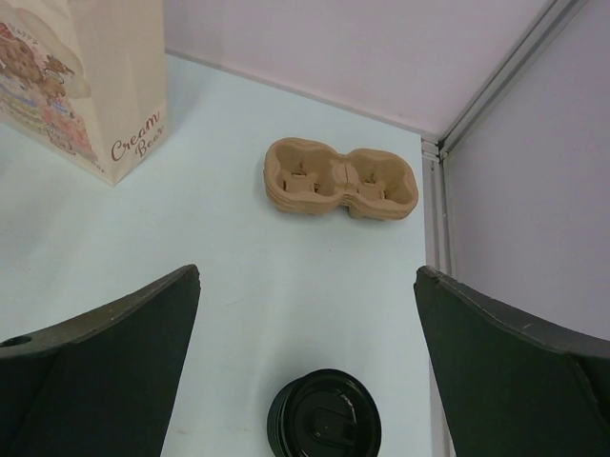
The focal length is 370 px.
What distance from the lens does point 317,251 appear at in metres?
0.50

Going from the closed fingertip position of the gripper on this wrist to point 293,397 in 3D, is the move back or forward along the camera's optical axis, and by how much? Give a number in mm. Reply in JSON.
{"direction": "forward", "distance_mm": 172}

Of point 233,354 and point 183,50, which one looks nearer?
point 233,354

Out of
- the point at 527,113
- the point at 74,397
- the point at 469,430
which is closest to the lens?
the point at 74,397

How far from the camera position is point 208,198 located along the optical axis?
498 mm

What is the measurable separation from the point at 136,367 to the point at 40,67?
1.262 ft

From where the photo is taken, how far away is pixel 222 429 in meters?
0.37

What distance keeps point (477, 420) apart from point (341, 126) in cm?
59.3

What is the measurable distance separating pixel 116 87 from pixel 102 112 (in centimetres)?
3.0

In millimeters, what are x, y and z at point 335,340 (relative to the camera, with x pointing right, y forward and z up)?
(32, 445, -131)

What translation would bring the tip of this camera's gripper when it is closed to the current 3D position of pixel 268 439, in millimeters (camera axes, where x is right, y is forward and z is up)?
(-39, 211, -186)

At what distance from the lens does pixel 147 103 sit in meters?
0.44

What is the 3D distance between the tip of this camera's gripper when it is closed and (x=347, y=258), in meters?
0.36

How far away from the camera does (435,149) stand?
0.71 meters

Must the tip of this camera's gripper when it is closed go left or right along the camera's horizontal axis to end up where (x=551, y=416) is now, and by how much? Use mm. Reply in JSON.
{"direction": "right", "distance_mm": 45}

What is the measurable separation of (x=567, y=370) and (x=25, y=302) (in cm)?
46.5

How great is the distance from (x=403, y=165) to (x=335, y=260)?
17.1cm

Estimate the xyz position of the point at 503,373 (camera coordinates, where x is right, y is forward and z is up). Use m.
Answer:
(0.043, 0.082, -0.032)

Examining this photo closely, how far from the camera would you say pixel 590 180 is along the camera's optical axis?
407 millimetres

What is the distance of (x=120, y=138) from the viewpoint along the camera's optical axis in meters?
0.43

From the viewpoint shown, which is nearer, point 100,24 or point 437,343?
point 437,343

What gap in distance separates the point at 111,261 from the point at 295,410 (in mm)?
266

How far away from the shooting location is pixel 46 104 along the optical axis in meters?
0.40

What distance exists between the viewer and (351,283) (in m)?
0.49

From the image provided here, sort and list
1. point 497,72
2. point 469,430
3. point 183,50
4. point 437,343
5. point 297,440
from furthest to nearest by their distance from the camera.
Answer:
point 183,50
point 497,72
point 297,440
point 437,343
point 469,430

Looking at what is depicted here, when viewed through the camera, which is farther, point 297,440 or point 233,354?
point 233,354

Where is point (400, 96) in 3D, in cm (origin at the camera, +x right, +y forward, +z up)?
(16.4, 66.5, 24.1)
